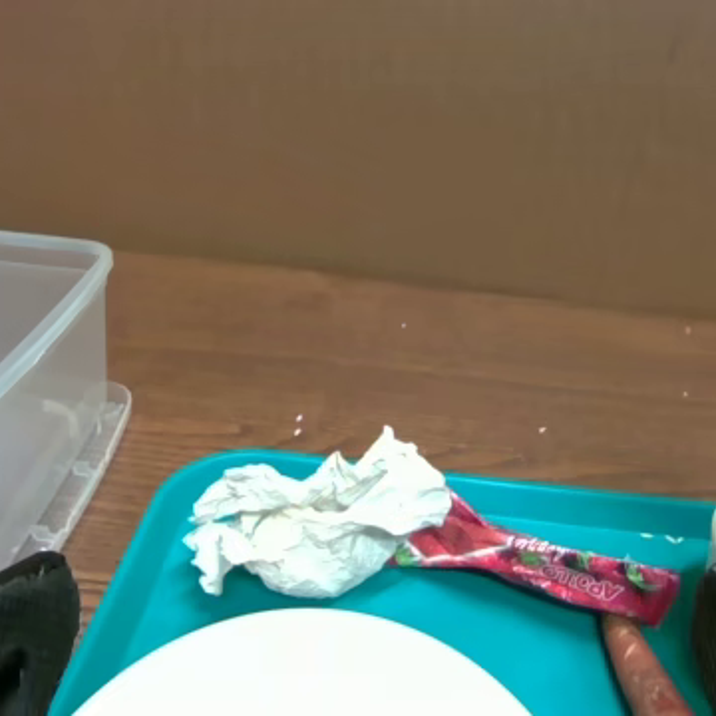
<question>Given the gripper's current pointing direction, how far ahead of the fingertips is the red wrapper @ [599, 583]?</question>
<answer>Looks like 5.6 inches.</answer>
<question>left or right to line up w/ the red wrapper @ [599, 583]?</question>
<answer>From what I can see, right.</answer>
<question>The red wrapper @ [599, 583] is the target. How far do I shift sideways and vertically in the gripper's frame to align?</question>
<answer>It's 3.7 inches right and 5.6 inches down in the gripper's frame.</answer>
